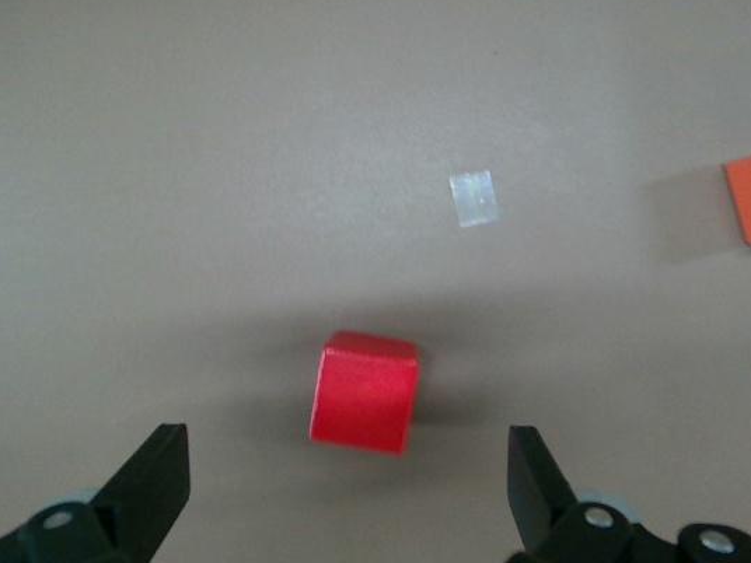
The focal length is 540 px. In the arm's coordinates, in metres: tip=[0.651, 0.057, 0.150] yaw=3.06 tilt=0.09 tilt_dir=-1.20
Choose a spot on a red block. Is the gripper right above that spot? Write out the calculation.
Red block: at (366, 388)
Going straight down, the gripper lands at: (372, 352)
Gap right in the picture ~ -0.003 m
Gap up in the picture ~ -0.017 m
Picture right, in the arm's axes = (cos(yaw), sin(yaw)) = (cos(3.06), sin(3.06)) = (-0.997, 0.082)
Picture up, in the arm's axes = (-sin(yaw), cos(yaw)) = (-0.082, -0.997)
Move = gap right * picture right + gap up * picture up = -0.003 * (-0.997, 0.082) + (-0.017) * (-0.082, -0.997) = (0.004, 0.017) m
Goal = tip + move = (0.651, 0.057) + (0.004, 0.017) = (0.655, 0.074) m
Length of the move = sqrt(0.004**2 + 0.017**2) = 0.017 m
Lined up (within 0.02 m)? 0.017 < 0.02, so yes
